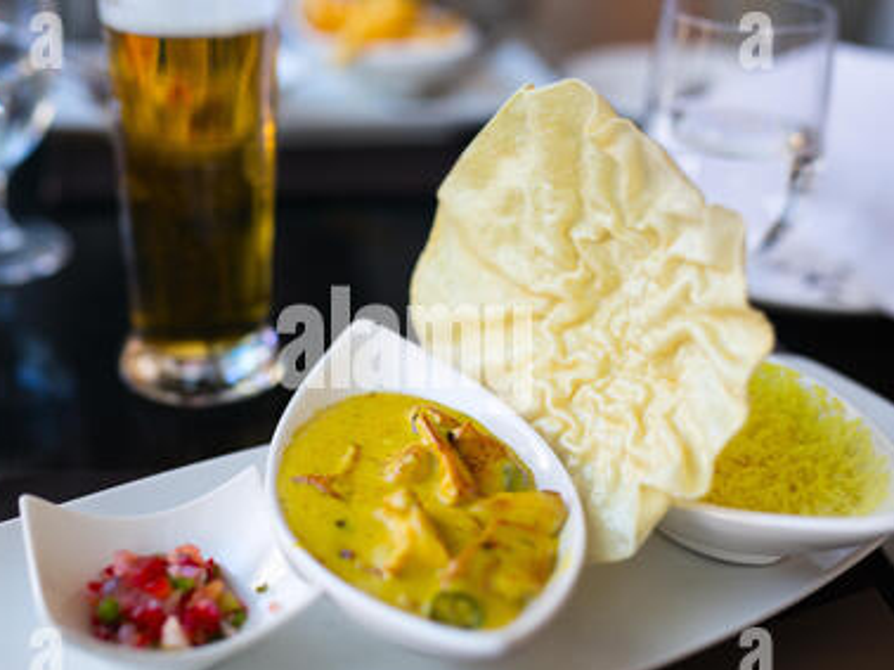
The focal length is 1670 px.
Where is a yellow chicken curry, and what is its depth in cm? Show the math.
Pixel: (419, 510)
Opposite edges: (292, 441), (549, 574)
Size in the image = √((549 - 292)² + (574 - 441)²) = 289 px
Real size ≈ 10.4 cm
Distance from the camera = focal length · real size / size in the image = 1670 · 10.4 / 289 = 60.1 cm
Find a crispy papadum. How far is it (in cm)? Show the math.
Pixel: (594, 304)
Opposite edges: (509, 100), (684, 498)
Size in the image = √((684 - 509)² + (498 - 100)²) = 435 px
Real size ≈ 16.3 cm
Distance from the camera = focal length · real size / size in the image = 1670 · 16.3 / 435 = 62.6 cm
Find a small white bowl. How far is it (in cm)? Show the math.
Pixel: (455, 391)
Opposite edges: (339, 337), (516, 645)
Size in the image = √((516 - 339)² + (645 - 337)²) = 355 px
Real size ≈ 14.1 cm
Distance from the camera = focal length · real size / size in the image = 1670 · 14.1 / 355 = 66.3 cm
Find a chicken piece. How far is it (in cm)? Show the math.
Pixel: (504, 562)
Opposite edges: (443, 576), (554, 552)
Size in the image = √((554 - 443)² + (576 - 552)²) = 114 px
Real size ≈ 3.9 cm
Distance from the camera = focal length · real size / size in the image = 1670 · 3.9 / 114 = 57.1 cm
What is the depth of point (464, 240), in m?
0.674
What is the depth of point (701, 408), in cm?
59.4
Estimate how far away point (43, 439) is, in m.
0.744
